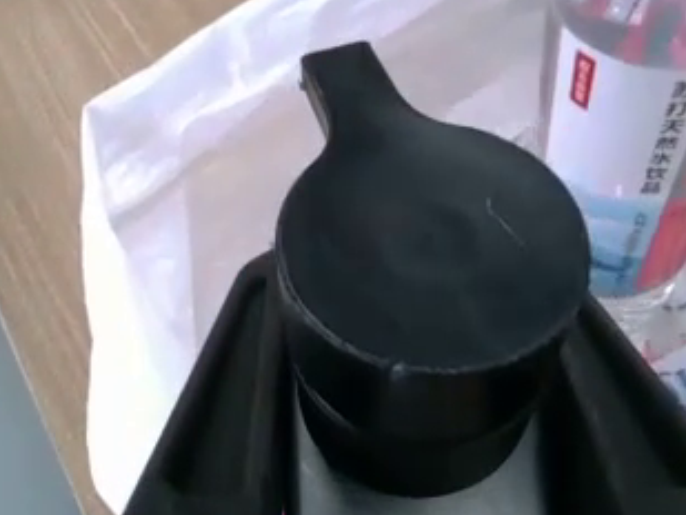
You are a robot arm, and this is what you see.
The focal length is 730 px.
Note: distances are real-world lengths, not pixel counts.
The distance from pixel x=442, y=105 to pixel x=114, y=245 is 15.1 centimeters.
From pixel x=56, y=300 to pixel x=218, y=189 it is 10.0 centimeters.
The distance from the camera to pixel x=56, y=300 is 32.5 centimeters.
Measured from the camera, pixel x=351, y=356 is 6.9 centimeters away.
